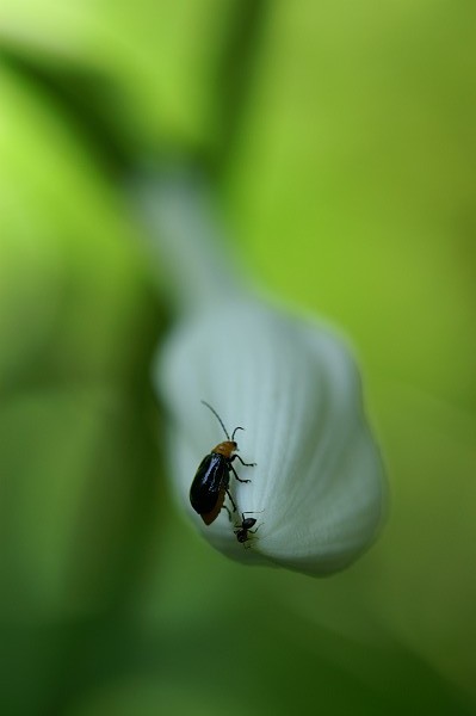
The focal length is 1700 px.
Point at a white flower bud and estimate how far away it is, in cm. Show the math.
Pixel: (265, 401)
Opposite edges: (154, 183), (337, 569)
Size in the image = √((337 - 154)² + (569 - 183)²) = 427 px
True size ≈ 3.0 cm
Distance = focal length × true size / size in the image = 1700 × 3.0 / 427 = 11.9 cm
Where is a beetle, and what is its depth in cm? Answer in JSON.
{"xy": [215, 476], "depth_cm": 11.1}
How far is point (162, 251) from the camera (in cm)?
15.3
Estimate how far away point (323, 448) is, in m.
0.11
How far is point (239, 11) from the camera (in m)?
0.14
